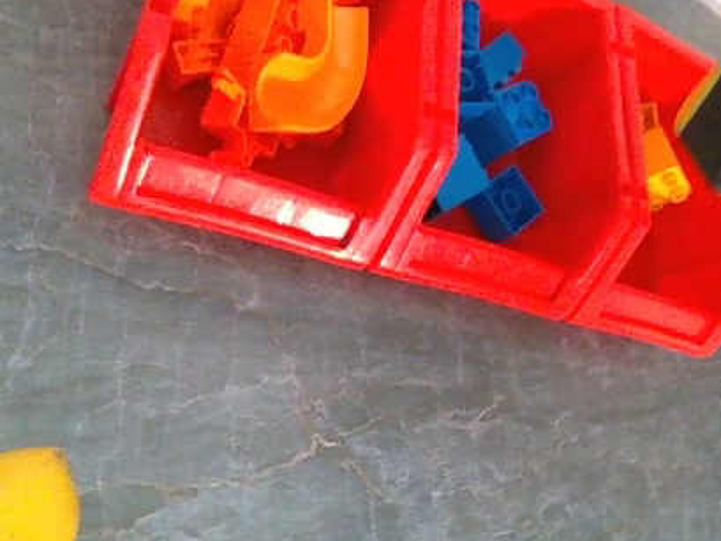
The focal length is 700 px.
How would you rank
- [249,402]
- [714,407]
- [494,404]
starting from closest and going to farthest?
[249,402], [494,404], [714,407]

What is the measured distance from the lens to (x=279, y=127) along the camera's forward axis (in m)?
0.286

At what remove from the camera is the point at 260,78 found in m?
0.285

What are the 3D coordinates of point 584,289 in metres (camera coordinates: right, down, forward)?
(0.116, 0.010, 0.353)

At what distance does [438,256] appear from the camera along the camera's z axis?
1.047ft

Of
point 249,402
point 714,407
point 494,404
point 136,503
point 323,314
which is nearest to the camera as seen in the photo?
point 136,503

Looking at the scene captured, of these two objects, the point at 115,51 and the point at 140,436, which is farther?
the point at 115,51

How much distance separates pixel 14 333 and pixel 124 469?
0.065 meters

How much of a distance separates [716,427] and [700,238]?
4.97 inches

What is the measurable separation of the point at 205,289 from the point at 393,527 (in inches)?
5.33

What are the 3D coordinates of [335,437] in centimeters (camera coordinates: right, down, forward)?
(-1.1, 7.4, 31.5)

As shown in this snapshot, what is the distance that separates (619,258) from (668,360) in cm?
13.7

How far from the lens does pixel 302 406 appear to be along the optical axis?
1.021 ft

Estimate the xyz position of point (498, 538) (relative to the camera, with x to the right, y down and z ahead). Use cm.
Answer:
(6.8, 13.0, 34.3)

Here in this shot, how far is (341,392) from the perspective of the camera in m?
0.322

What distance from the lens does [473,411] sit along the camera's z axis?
1.166ft

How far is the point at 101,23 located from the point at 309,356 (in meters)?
0.176

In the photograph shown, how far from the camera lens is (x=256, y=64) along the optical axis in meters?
0.286

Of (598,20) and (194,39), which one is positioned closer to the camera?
(194,39)

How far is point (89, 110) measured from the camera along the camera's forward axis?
0.976ft

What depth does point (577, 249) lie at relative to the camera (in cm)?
35.3

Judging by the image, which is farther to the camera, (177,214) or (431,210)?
(431,210)

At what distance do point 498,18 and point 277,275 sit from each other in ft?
0.656
